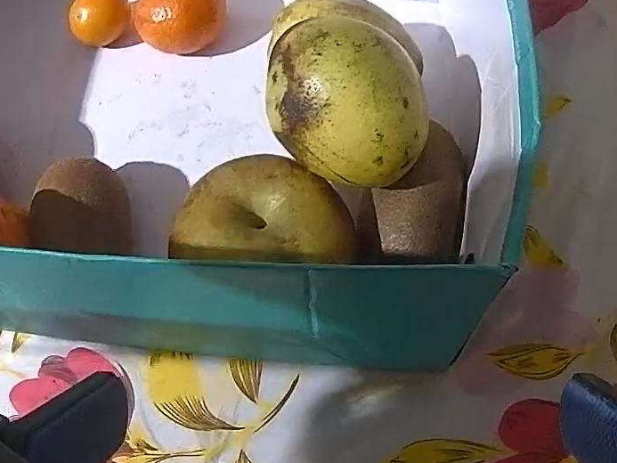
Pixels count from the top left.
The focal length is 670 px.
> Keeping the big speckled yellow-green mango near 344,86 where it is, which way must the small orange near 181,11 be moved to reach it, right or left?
right
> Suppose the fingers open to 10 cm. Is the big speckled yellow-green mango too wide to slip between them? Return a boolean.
False
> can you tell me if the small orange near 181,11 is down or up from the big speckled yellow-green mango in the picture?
up
